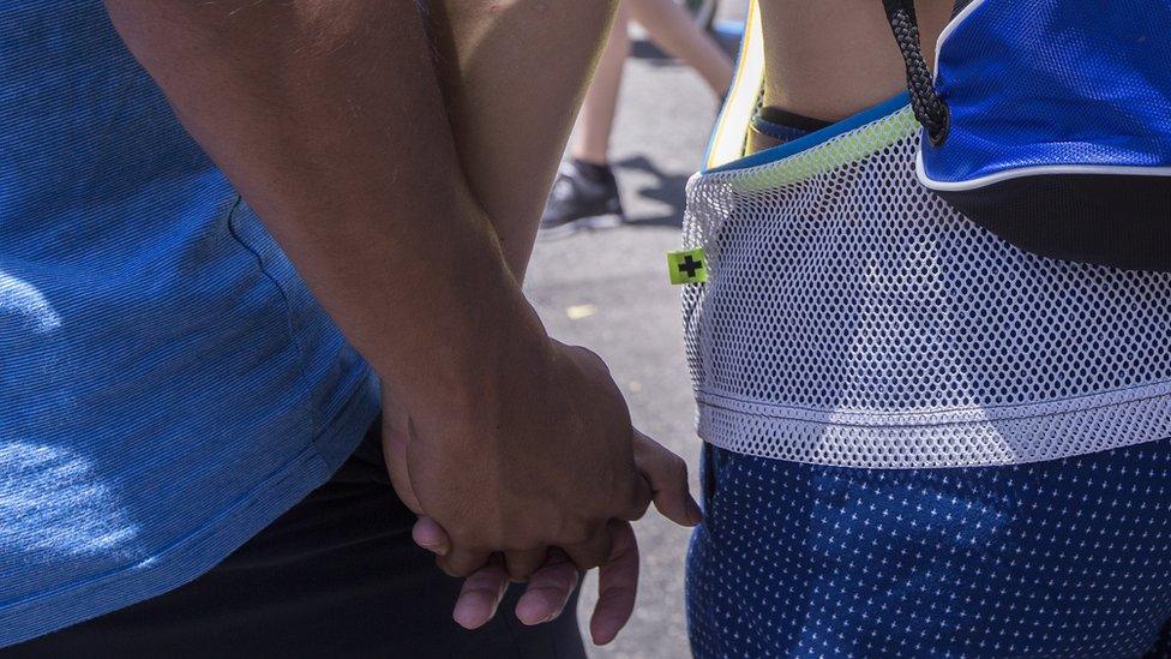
- Camera distance of the black sneaker seen at (x=581, y=201)?
A: 8.1 feet B: 5.6 feet C: 3.8 feet D: 11.9 feet
- D
